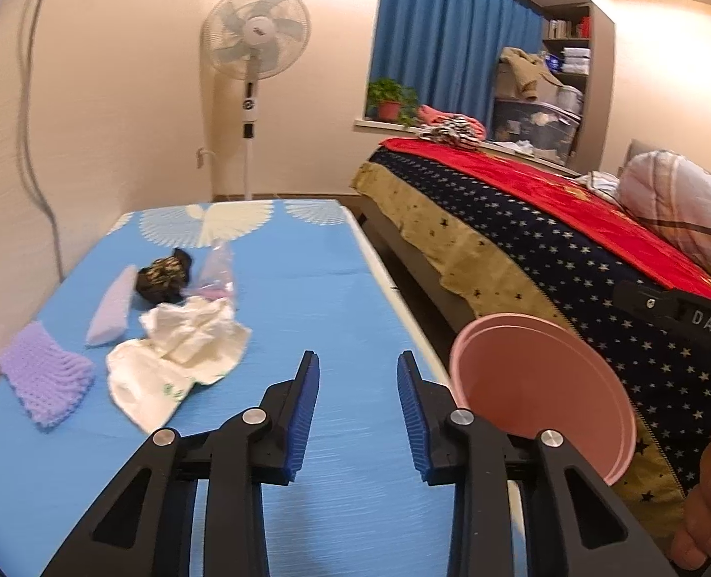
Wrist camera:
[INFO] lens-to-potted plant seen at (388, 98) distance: 156 cm
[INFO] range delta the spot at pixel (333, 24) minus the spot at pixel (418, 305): 15 cm
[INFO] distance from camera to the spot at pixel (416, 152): 80 cm
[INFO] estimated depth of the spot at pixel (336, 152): 151 cm
